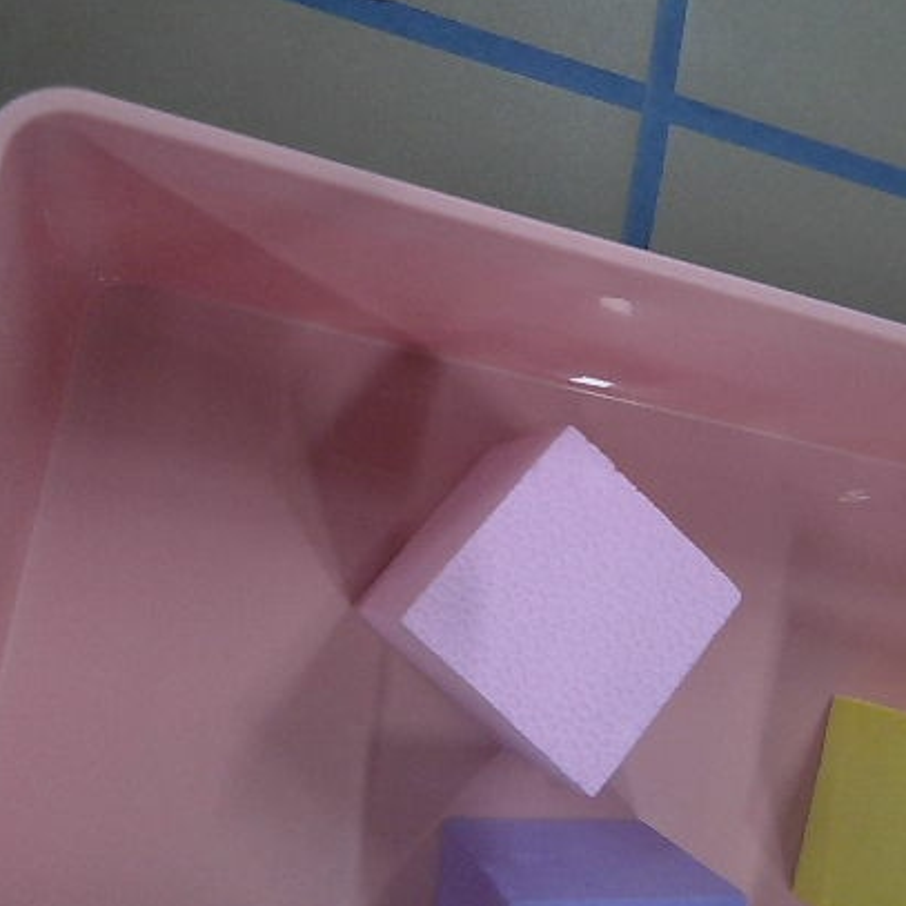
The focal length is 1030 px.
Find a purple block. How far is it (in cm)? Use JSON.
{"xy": [530, 889], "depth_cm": 23.8}
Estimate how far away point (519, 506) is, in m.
0.235
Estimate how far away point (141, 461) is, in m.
0.268
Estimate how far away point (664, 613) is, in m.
0.244
